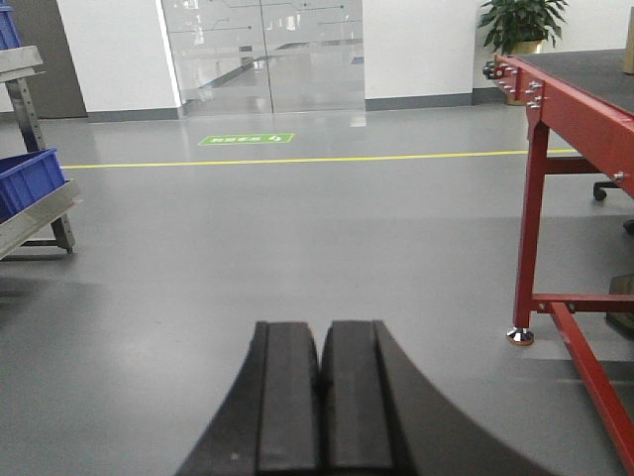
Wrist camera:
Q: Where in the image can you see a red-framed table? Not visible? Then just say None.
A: (555, 110)
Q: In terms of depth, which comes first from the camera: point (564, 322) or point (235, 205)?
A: Point (564, 322) sits closer.
